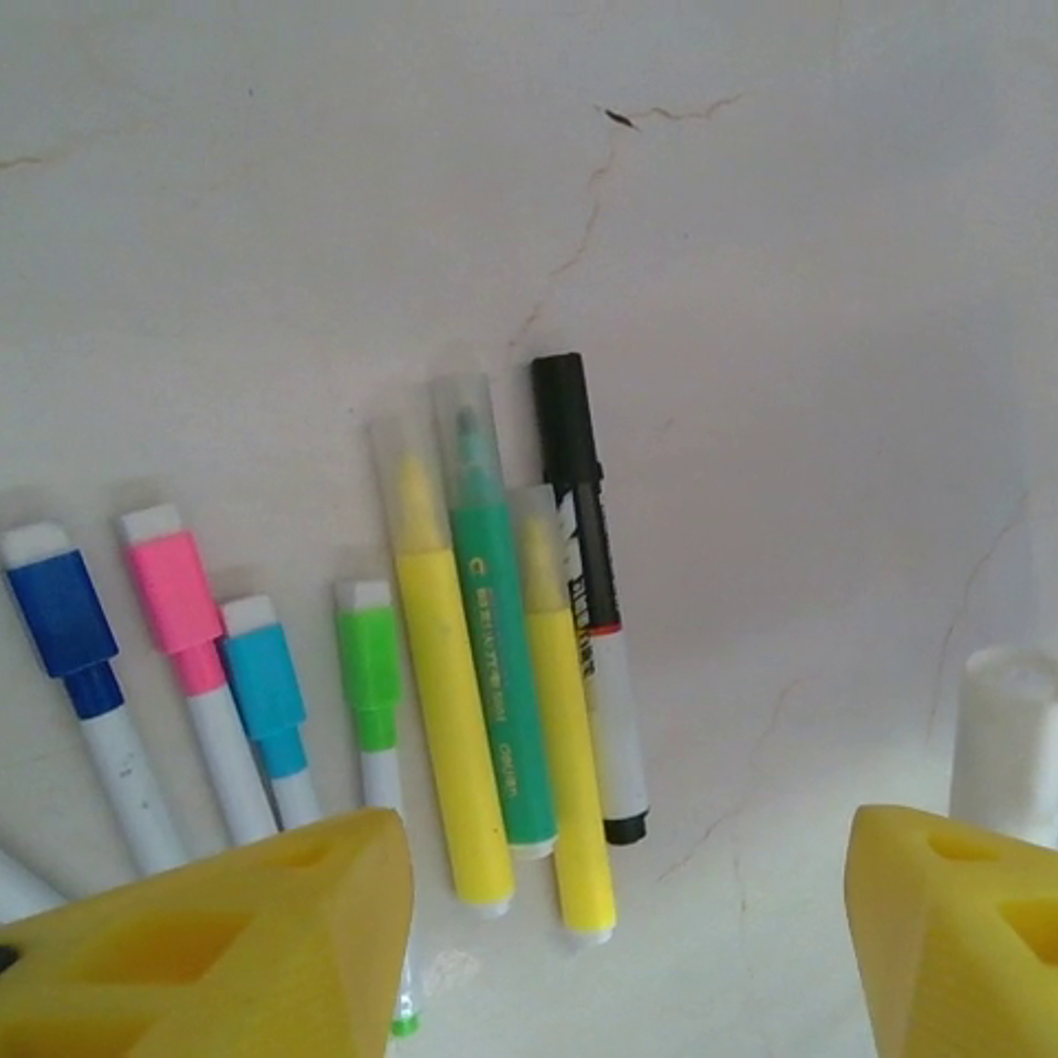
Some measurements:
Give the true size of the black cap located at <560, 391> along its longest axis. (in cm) Around 3.7 centimeters, longest side.
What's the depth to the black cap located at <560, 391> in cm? It's about 24.9 centimeters away.
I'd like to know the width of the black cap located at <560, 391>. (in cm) I'd put it at 1.5 centimeters.
